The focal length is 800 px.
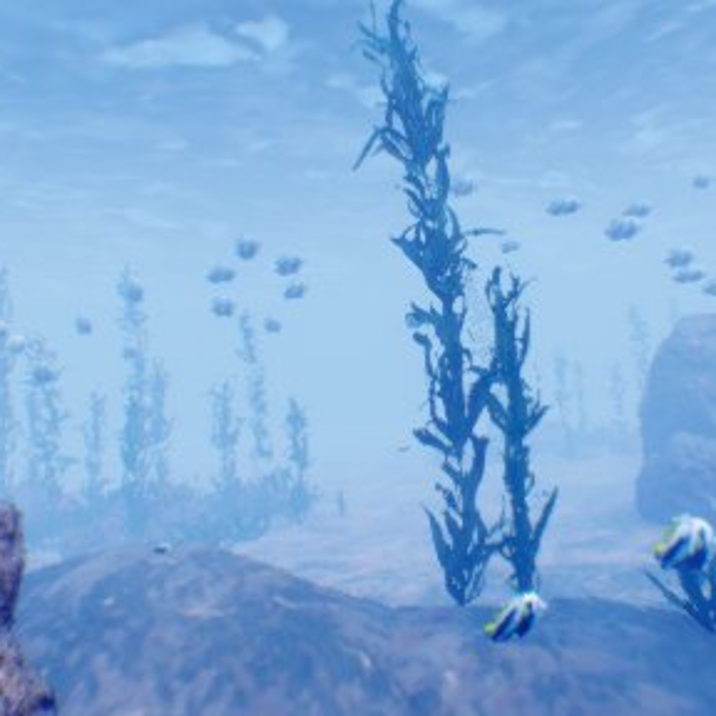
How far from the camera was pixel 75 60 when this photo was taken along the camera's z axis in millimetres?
21632

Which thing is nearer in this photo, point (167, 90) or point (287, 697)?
point (287, 697)

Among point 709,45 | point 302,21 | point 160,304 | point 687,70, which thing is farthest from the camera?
point 160,304

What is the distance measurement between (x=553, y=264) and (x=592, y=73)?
46.8 meters

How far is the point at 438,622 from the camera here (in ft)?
24.7

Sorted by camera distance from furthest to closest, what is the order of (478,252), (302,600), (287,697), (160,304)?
(160,304) > (478,252) > (302,600) > (287,697)

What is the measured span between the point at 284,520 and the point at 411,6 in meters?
13.7

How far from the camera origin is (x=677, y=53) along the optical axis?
22734mm

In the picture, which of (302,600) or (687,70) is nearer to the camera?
(302,600)

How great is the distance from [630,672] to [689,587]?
4.14 feet

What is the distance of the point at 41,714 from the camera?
4.58m

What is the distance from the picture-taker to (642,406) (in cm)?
1985

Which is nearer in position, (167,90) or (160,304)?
(167,90)

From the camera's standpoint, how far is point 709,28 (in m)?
21.0

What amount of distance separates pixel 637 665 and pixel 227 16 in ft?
57.8

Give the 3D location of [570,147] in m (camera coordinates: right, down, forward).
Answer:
(9.09, -8.98, 32.43)

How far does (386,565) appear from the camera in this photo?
47.4 feet

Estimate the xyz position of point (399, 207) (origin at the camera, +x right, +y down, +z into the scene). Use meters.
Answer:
(2.37, -8.26, 42.31)

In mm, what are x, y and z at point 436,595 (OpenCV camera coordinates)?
(1263, 3580, 12454)

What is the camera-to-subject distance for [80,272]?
189 ft

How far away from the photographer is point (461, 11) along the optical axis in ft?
63.8

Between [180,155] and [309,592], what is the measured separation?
2604 cm

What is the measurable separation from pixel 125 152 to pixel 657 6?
64.4 feet
